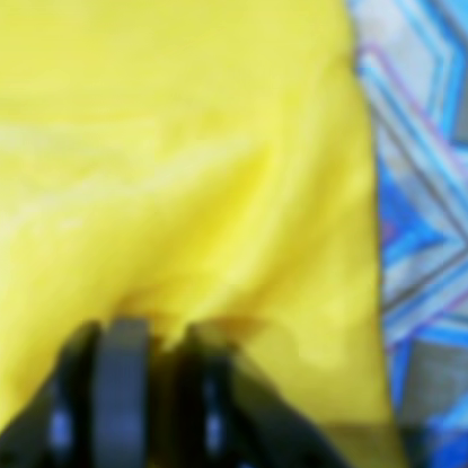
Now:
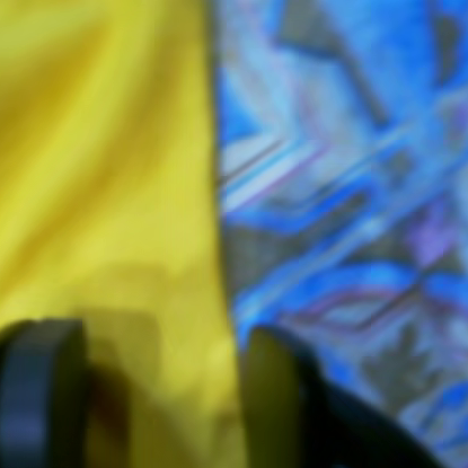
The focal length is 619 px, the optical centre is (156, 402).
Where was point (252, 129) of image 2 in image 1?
[433, 237]
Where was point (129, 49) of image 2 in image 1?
[292, 167]
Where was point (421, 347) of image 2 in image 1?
out of view
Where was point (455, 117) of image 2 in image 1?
out of view
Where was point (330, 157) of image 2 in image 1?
out of view
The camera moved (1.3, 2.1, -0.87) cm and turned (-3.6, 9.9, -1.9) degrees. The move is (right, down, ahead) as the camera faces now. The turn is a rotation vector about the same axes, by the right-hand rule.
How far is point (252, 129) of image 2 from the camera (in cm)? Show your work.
Match in image 1: (433, 237)
Lens distortion: small
Corrected for the turn = (433, 237) rotated by (3.6, -9.9, 1.9) degrees = (322, 213)
Parallax in y = 213 - 129 = 84 px
Pixels from centre = 213 - 402 = -189 px
Depth = (focal length × move down - pixels from centre × move ahead) / parallax = (619 × 2.1 - (-189) × (-0.87)) / 84 = (1299.9 - 164.43) / 84 = 1135.47 / 84 = 13.5 cm
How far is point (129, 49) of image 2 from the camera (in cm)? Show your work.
Match in image 1: (292, 167)
Lens distortion: small
Corrected for the turn = (292, 167) rotated by (3.6, -9.9, 1.9) degrees = (193, 130)
Parallax in y = 130 - 49 = 81 px
Pixels from centre = 130 - 402 = -272 px
Depth = (focal length × move down - pixels from centre × move ahead) / parallax = (619 × 2.1 - (-272) × (-0.87)) / 81 = (1299.9 - 236.64) / 81 = 1063.26 / 81 = 13.1 cm
